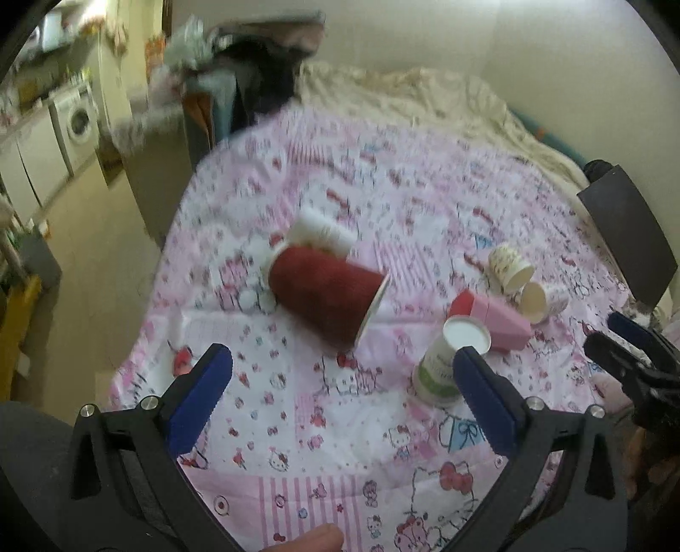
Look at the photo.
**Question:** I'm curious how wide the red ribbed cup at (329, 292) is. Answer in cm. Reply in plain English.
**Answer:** Around 7.6 centimetres across.

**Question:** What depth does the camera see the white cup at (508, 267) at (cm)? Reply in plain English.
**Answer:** About 36.4 centimetres.

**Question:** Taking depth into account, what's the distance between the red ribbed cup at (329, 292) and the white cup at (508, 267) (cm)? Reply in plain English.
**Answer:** They're about 30.7 centimetres apart.

